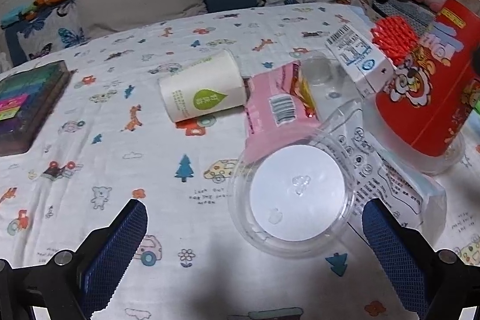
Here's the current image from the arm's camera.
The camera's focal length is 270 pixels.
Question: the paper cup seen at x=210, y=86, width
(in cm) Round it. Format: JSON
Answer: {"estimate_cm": 5}

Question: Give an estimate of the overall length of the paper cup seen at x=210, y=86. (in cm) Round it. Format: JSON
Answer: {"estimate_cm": 8}

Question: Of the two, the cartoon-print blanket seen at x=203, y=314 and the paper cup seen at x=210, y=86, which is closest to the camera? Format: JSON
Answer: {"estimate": "cartoon-print blanket"}

